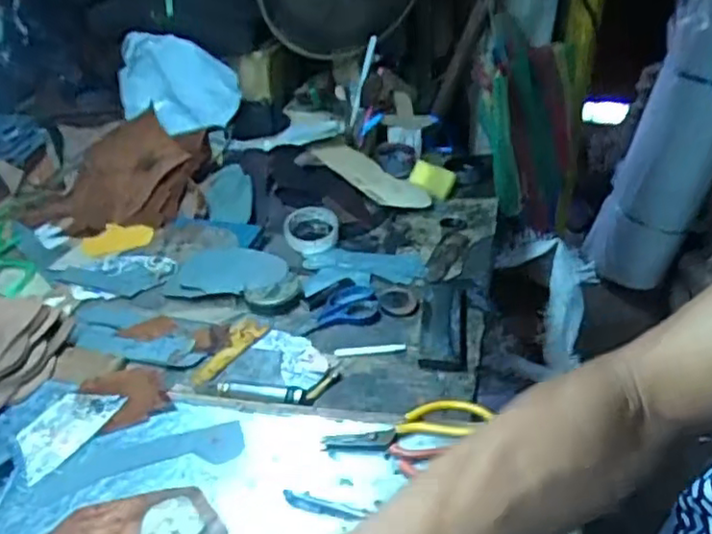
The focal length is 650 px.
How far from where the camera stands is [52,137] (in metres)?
1.259

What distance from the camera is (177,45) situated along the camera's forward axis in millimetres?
1188

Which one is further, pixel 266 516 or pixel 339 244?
pixel 339 244

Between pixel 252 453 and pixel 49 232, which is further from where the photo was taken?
pixel 49 232

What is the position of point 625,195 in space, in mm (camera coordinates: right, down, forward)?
(859, -229, 2037)

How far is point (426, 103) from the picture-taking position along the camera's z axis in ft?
4.632

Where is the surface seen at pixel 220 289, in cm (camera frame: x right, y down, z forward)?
(-18.6, 3.1, 90.7)

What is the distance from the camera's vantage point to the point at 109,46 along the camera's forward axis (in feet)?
4.587

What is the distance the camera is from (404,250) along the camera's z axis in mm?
1018

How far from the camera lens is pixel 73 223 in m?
1.113

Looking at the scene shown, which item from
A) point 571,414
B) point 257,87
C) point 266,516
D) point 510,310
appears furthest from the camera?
point 257,87

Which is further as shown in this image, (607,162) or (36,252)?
(607,162)

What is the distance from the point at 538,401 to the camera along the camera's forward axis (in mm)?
369

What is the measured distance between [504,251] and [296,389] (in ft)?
1.906

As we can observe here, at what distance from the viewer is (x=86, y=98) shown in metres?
1.462

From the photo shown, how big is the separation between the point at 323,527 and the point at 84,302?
1.744 ft

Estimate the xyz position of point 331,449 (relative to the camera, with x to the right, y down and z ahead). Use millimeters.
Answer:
(-24, 182, 649)

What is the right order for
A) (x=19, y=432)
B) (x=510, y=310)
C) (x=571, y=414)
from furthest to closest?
(x=510, y=310), (x=19, y=432), (x=571, y=414)

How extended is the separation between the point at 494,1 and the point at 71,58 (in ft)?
2.965

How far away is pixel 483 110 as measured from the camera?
112.7cm

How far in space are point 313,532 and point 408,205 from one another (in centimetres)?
62.9

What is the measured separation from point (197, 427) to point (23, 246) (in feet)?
1.815

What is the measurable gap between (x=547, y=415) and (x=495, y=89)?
0.851 m
